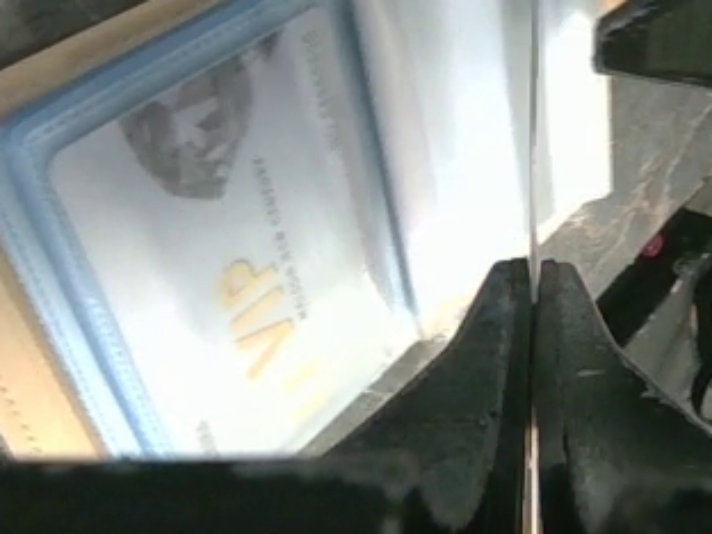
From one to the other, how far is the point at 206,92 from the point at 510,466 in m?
0.103

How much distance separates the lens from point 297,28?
0.566 ft

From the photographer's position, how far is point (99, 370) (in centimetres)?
17.4

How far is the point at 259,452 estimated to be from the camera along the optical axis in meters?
0.216

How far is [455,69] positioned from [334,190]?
36mm

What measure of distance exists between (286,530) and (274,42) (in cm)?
14.4

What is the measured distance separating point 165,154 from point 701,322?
254mm

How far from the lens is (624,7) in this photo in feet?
0.639

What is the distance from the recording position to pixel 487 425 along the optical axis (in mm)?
86

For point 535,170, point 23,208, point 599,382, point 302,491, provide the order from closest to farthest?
point 302,491 → point 599,382 → point 23,208 → point 535,170

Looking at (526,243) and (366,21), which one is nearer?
(366,21)

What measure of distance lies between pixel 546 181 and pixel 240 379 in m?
0.093

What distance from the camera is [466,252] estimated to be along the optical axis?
9.00 inches

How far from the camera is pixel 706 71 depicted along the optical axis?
195mm

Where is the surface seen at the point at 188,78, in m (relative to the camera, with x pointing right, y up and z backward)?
(-0.026, 0.030, -0.161)

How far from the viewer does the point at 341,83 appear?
184mm

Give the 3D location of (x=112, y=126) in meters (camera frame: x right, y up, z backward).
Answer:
(-0.035, 0.021, -0.155)

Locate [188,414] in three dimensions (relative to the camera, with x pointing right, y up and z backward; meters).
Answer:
(-0.029, -0.026, -0.190)

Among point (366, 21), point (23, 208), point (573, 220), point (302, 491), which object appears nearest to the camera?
point (302, 491)

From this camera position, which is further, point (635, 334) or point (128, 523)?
point (635, 334)

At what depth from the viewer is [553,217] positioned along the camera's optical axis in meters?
0.257

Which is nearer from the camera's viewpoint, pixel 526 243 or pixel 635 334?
pixel 526 243

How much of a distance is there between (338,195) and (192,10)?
0.154 ft
